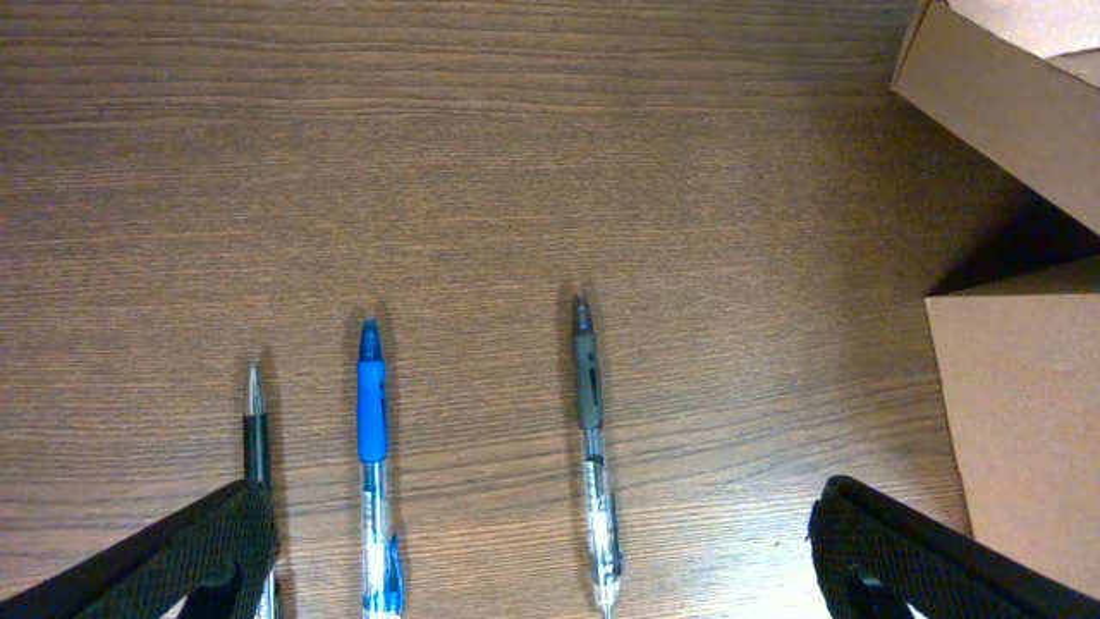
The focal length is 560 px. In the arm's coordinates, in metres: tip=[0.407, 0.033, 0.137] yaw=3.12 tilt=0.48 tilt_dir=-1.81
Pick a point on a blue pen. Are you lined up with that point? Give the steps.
Blue pen: pixel (384, 587)
Spot straight below the gripper: (511, 391)
Gap right in the image ~ -0.051 m
Gap up in the image ~ -0.080 m
Image right, in the arm's axes = (cos(yaw), sin(yaw)) = (cos(3.12), sin(3.12)) = (-1.000, 0.022)
Image up, in the arm's axes = (-sin(yaw), cos(yaw)) = (-0.022, -1.000)
Move = gap right * image right + gap up * image up = -0.051 * (-1.000, 0.022) + (-0.080) * (-0.022, -1.000) = (0.053, 0.079) m
Goal = tip + move = (0.407, 0.033) + (0.053, 0.079) = (0.460, 0.112) m
Distance to move = sqrt(0.053**2 + 0.079**2) = 0.095 m
Lined up (within 0.02 m)? 0.095 >= 0.02, so no
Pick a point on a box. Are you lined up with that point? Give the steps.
Box: pixel (1009, 93)
Spot straight below the gripper: (511, 391)
Gap right in the image ~ 0.170 m
Gap up in the image ~ 0.113 m
Image right, in the arm's axes = (cos(yaw), sin(yaw)) = (cos(3.12), sin(3.12)) = (-1.000, 0.022)
Image up, in the arm's axes = (-sin(yaw), cos(yaw)) = (-0.022, -1.000)
Move = gap right * image right + gap up * image up = 0.170 * (-1.000, 0.022) + 0.113 * (-0.022, -1.000) = (-0.172, -0.109) m
Goal = tip + move = (0.407, 0.033) + (-0.172, -0.109) = (0.235, -0.076) m
Distance to move = sqrt((-0.172)**2 + (-0.109)**2) = 0.204 m
Lined up (within 0.02 m)? 0.204 >= 0.02, so no
